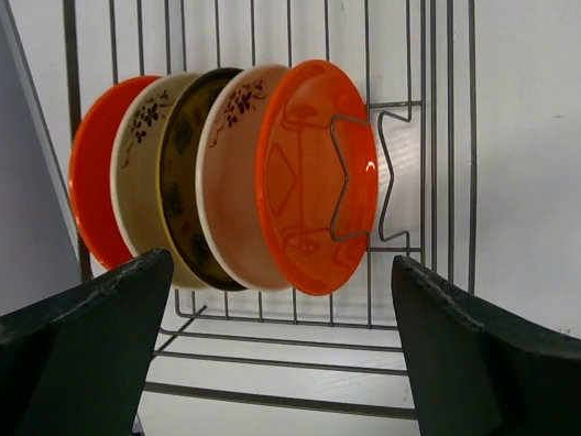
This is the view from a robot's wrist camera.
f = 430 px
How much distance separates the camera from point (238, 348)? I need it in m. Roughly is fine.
0.39 meters.
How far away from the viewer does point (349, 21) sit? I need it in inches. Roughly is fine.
The camera is 13 inches from point (349, 21).
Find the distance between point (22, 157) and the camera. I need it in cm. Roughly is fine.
43 centimeters from the camera.
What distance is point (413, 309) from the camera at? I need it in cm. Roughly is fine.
Close to 12 centimeters.
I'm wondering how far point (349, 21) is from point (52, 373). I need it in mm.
Around 333 millimeters, point to point.
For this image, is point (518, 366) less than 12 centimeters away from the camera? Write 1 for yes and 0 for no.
1
